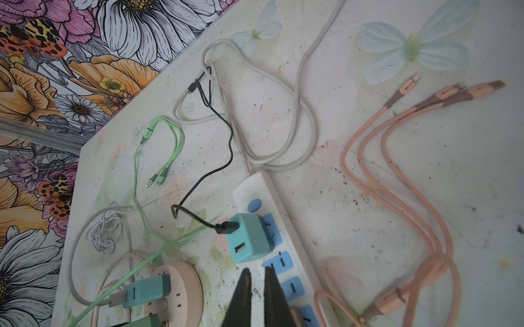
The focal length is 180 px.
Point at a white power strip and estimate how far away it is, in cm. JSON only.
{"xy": [257, 199], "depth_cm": 22.6}
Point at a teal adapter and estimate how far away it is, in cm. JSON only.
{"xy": [151, 288], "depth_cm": 24.5}
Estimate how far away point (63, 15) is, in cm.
38.7
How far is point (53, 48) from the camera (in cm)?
43.8
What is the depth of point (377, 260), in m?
0.177
